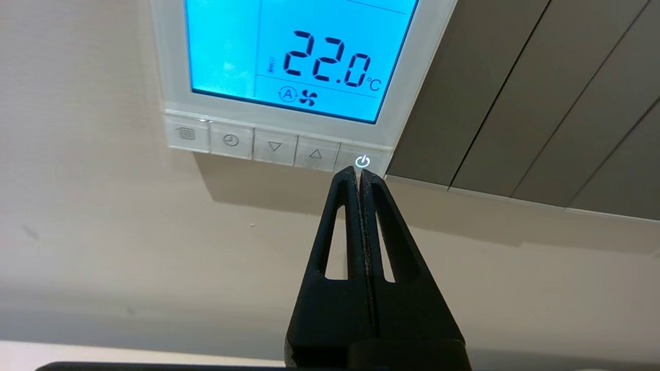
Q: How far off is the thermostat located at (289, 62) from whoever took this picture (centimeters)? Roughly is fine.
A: About 11 cm
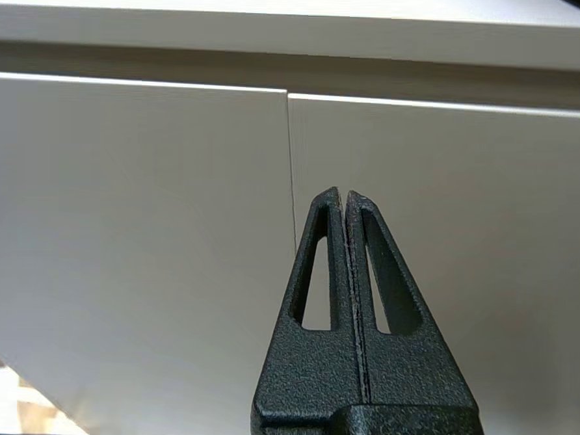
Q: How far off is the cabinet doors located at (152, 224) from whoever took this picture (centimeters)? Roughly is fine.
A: About 40 cm
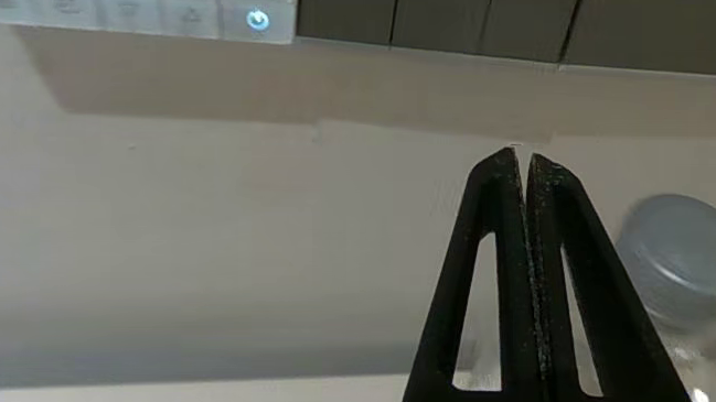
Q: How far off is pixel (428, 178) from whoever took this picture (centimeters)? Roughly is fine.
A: About 29 cm
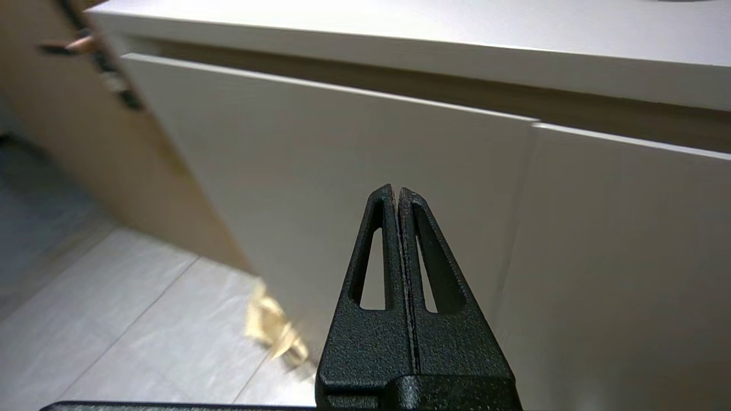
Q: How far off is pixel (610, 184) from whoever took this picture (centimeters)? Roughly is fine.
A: About 26 cm
